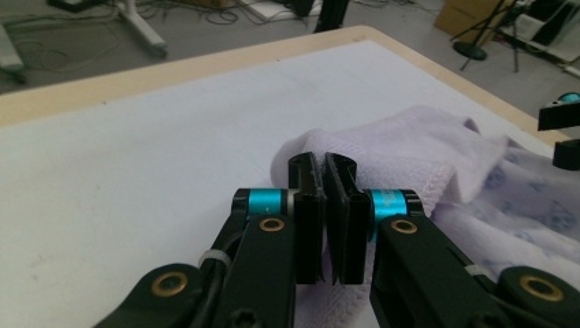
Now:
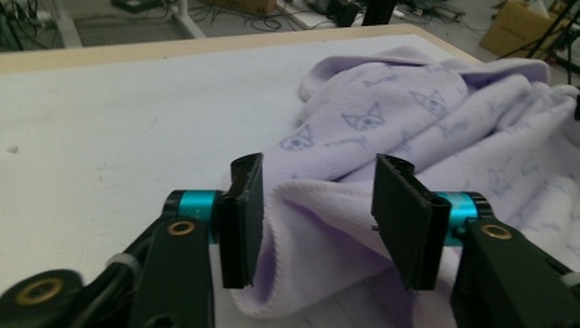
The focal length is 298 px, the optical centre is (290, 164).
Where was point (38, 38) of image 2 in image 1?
out of view
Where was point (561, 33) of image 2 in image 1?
[506, 12]
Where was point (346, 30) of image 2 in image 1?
[302, 39]
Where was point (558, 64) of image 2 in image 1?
[505, 41]
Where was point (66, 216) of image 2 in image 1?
out of view
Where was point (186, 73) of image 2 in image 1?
[130, 120]
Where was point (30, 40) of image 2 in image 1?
out of view
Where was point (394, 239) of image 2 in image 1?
on the gripper
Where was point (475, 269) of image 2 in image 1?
on the gripper
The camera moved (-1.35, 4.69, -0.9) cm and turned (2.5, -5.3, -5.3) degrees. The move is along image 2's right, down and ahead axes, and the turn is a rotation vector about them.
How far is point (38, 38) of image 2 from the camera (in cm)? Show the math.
Same point in image 1: out of view, so can't triangulate
Depth by eye ≈ 136.1 cm
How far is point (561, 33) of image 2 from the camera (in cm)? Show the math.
Same point in image 1: (506, 12)
Lens distortion: small
Corrected for the turn = (506, 12) rotated by (-2.5, 5.3, 5.3) degrees = (560, 40)
Parallax in y = 40 - 33 = 7 px, too small to triangulate
Depth by eye ≈ 212.4 cm
